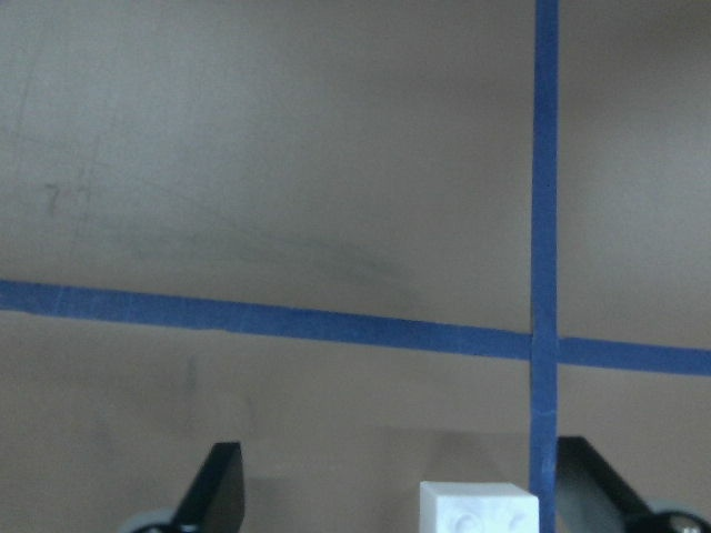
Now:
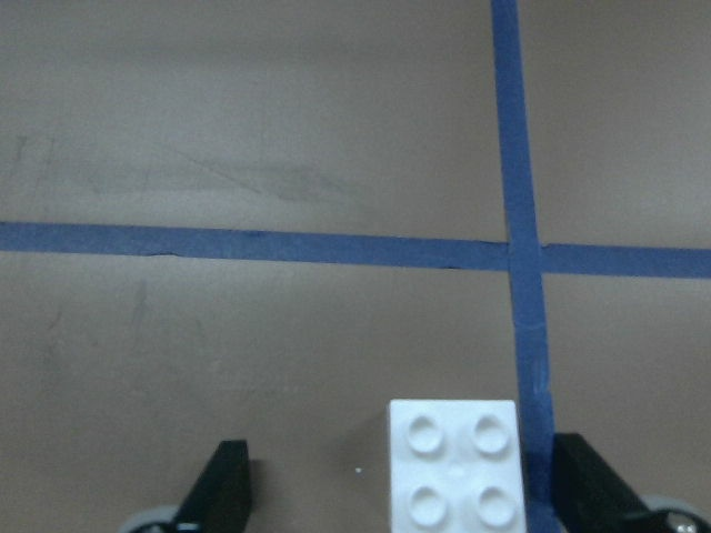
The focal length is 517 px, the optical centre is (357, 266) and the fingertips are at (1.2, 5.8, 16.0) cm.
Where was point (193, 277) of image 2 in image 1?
[243, 353]
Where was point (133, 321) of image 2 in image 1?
[186, 396]
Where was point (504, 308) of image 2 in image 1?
[523, 395]
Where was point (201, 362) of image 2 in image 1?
[252, 440]
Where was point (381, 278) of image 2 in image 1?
[417, 361]
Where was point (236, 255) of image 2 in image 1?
[284, 333]
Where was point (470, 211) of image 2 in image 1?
[501, 301]
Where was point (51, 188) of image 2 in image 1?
[91, 248]
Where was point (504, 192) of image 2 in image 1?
[532, 284]
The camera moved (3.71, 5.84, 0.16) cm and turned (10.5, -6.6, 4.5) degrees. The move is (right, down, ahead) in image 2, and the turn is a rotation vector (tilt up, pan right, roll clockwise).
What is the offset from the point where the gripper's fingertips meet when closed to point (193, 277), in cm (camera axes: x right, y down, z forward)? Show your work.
Same point in image 1: (243, 353)
Lens distortion: small
Corrected for the turn = (243, 353) rotated by (-10.5, 6.6, -4.5) degrees = (311, 459)
Disparity in y = 459 - 277 = 182 px
Pixels from centre = 459 - 266 = 193 px
Depth = (focal length * move down - pixels from centre * move ahead) / disparity = (517 * 5.84 - 193 * 0.16) / 182 = (3019.28 - 30.88) / 182 = 2988.4 / 182 = 16.4 cm
Right of the camera = (x - centre x) * depth / focal length = (193 - 357) * 16.4 / 517 = -5.2 cm
Down from the camera = (y - centre y) * depth / focal length = (277 - 266) * 16.4 / 517 = 0.3 cm
Offset = (right, down, depth) - fingertips = (-5.2, 0.3, 16.4) - (1.2, 5.8, 16.0) = (-6.4, -5.5, 0.4) cm
Would closing now pinch that exact spot? no
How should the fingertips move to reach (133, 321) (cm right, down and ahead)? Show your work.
Same point in image 1: (186, 396)
Lens distortion: small
Corrected for the turn = (186, 396) rotated by (-10.5, 6.6, -4.5) degrees = (256, 509)
Disparity in y = 509 - 321 = 188 px
Pixels from centre = 509 - 266 = 243 px
Depth = (focal length * move down - pixels from centre * move ahead) / disparity = (517 * 5.84 - 243 * 0.16) / 188 = (3019.28 - 38.88) / 188 = 2980.4 / 188 = 15.9 cm
Right of the camera = (x - centre x) * depth / focal length = (133 - 357) * 15.9 / 517 = -6.9 cm
Down from the camera = (y - centre y) * depth / focal length = (321 - 266) * 15.9 / 517 = 1.7 cm
Offset = (right, down, depth) - fingertips = (-6.9, 1.7, 15.9) - (1.2, 5.8, 16.0) = (-8.1, -4.1, -0.1) cm
Would closing now pinch that exact spot? no
